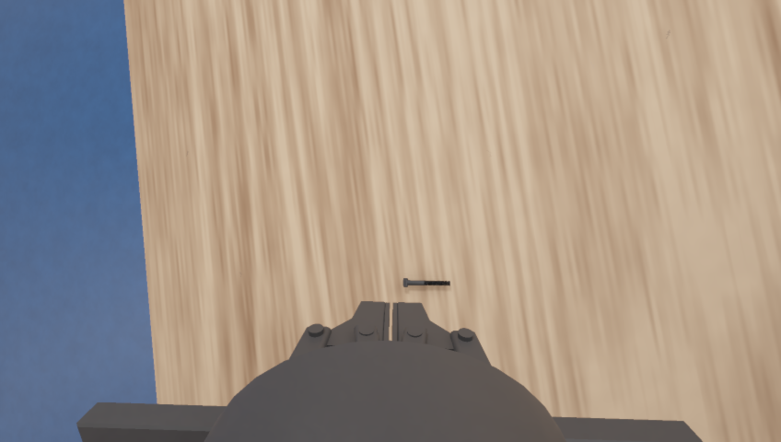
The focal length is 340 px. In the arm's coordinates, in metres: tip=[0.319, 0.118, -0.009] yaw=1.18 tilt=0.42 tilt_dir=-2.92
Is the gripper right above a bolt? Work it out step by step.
Bolt: at (424, 283)
Going straight down, the gripper lands at: (423, 286)
Error right in the picture ~ 0.001 m
Error up in the picture ~ 0.003 m
Picture right, in the arm's axes = (cos(yaw), sin(yaw)) = (cos(1.18), sin(1.18)) = (0.381, 0.925)
Picture up, in the arm's axes = (-sin(yaw), cos(yaw)) = (-0.925, 0.381)
Move = error right * picture right + error up * picture up = 0.001 * (0.381, 0.925) + 0.003 * (-0.925, 0.381) = (-0.002, 0.002) m
Target = tip + move = (0.319, 0.118) + (-0.002, 0.002) = (0.317, 0.120) m
Length of the move = sqrt((-0.002)**2 + 0.002**2) = 0.003 m
Lined up (within 0.02 m)? 0.003 < 0.02, so yes
